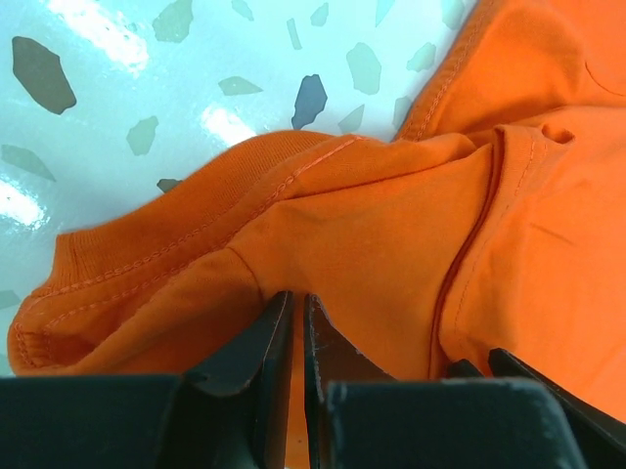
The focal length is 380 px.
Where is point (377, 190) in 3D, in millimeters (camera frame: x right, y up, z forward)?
(20, 17, 133)

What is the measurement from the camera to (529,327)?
0.785 feet

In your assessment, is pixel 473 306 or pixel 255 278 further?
pixel 473 306

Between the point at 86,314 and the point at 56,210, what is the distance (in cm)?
3.4

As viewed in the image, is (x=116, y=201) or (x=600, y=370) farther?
(x=600, y=370)

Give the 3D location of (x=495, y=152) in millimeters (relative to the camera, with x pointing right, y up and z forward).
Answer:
(68, 33, 145)

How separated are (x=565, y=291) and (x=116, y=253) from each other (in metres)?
0.262

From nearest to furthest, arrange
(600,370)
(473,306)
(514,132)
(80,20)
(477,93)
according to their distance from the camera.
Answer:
(80,20), (514,132), (477,93), (473,306), (600,370)

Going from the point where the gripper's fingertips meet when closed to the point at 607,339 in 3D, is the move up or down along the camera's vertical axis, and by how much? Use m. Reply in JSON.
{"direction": "down", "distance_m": 0.053}

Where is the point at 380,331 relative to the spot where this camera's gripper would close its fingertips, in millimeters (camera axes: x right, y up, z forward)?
(36, -18, 23)

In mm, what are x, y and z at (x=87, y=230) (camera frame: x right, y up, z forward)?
(-75, 2, 123)

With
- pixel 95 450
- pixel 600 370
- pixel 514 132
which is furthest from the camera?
pixel 600 370

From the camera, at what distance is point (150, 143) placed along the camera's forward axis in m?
0.127

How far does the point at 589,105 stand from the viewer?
201mm

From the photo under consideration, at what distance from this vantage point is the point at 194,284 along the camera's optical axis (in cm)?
11.4

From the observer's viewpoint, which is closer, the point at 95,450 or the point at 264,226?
the point at 95,450

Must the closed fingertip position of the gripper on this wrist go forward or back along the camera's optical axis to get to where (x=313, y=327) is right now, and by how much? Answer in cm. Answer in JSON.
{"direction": "back", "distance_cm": 4.4}

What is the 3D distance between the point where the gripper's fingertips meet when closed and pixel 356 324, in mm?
31

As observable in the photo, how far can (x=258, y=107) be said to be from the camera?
139 millimetres

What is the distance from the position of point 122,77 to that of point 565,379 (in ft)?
1.066

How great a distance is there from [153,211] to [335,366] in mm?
85

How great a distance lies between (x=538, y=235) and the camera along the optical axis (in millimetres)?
220

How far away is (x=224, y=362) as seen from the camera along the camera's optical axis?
82 mm

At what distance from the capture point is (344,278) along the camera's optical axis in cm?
14.8

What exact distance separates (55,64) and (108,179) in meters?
0.035

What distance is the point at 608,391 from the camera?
30.6cm

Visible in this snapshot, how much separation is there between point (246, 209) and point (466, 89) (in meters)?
0.105
